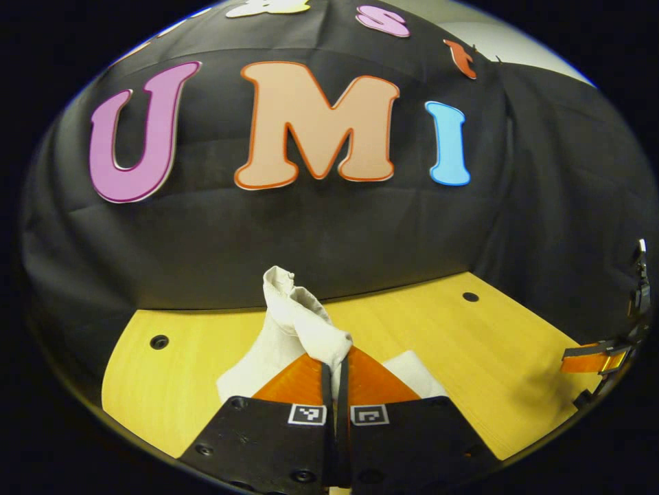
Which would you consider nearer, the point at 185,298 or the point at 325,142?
the point at 325,142

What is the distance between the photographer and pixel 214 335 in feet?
1.32

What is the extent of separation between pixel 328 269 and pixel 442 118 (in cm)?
51.8

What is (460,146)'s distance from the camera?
18.00 inches

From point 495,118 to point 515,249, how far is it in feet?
2.06

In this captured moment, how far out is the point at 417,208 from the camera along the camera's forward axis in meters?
0.49

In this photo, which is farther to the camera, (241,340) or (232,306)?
(232,306)

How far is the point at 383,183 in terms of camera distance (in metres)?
0.43

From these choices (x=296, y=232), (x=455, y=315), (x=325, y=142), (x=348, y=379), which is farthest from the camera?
(x=455, y=315)

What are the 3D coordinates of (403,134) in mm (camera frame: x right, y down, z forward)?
(157, -281, 402)

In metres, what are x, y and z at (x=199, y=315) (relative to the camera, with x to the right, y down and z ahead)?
(-0.329, 0.191, 0.458)

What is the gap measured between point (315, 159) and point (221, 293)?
0.38 metres

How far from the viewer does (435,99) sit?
0.38m

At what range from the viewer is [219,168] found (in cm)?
32.7

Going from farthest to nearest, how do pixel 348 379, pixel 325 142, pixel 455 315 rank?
pixel 455 315 > pixel 325 142 > pixel 348 379

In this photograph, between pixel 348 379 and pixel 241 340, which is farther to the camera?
pixel 241 340

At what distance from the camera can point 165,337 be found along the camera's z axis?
1.186ft

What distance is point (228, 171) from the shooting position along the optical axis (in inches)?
13.21

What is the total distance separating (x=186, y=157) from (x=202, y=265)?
0.24 metres

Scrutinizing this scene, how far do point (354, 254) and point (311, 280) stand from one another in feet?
0.39

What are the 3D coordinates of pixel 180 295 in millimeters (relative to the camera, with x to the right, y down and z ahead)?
(-354, 124, 422)

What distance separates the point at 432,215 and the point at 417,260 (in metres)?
0.14

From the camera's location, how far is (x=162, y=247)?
359mm
